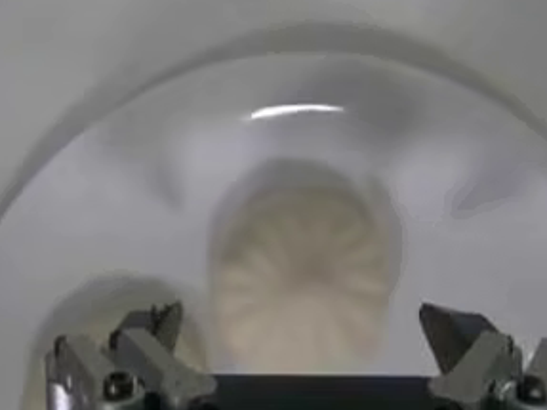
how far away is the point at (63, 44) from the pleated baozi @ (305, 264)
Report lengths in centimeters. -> 15.6 cm
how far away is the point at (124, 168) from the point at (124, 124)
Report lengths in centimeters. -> 2.0 cm
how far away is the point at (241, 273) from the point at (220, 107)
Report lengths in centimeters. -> 7.6 cm
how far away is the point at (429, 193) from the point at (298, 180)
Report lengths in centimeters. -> 6.1 cm
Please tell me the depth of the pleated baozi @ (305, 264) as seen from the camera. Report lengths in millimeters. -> 290 mm
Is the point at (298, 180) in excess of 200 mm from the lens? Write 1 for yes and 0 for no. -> 1
